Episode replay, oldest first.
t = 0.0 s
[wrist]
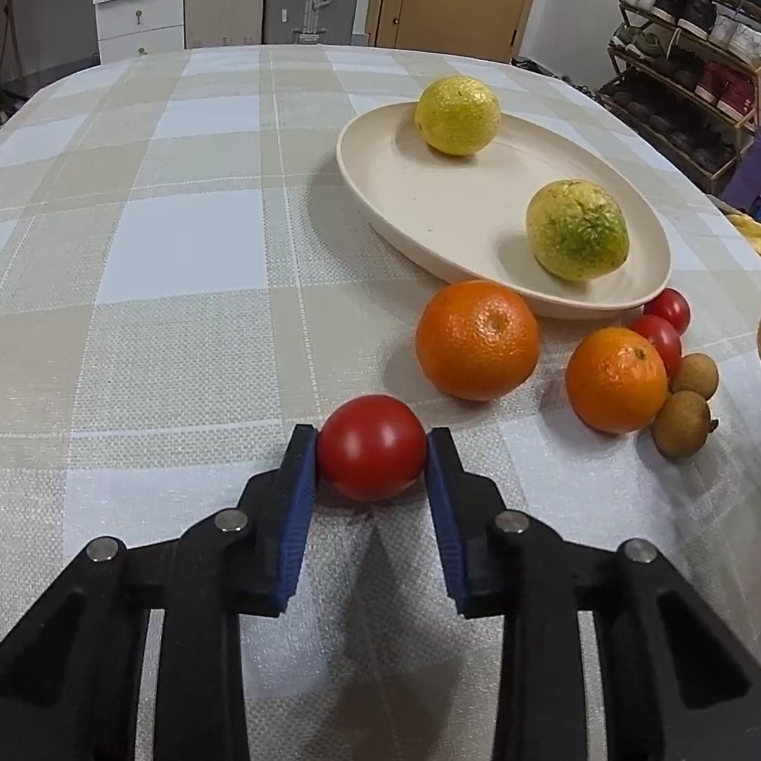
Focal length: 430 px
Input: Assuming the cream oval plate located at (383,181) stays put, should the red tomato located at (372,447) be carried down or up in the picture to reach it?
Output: up
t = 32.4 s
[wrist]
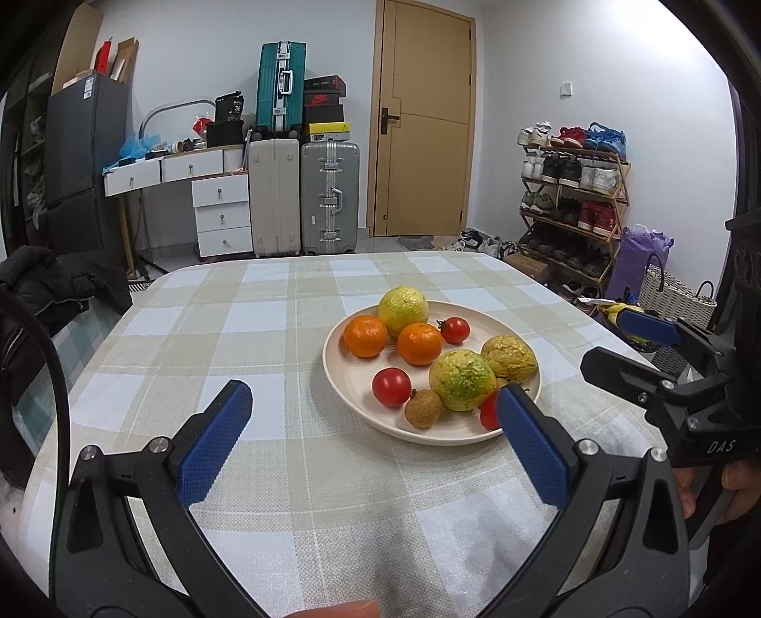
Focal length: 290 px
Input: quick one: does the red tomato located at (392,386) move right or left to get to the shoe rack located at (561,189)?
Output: right
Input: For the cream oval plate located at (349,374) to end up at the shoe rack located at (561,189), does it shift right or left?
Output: right
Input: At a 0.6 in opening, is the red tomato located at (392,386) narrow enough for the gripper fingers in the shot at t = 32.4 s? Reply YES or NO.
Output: NO
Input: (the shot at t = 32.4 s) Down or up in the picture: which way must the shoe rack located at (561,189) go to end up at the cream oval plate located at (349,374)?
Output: down
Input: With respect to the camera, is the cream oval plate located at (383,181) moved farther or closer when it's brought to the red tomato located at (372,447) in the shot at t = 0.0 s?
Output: closer
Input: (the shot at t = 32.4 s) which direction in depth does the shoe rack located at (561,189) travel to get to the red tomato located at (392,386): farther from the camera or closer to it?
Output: closer
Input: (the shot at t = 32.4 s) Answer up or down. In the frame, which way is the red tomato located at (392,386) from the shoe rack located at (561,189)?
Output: down
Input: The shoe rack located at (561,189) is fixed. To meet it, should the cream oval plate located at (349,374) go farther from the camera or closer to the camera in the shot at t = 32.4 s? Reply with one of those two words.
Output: farther
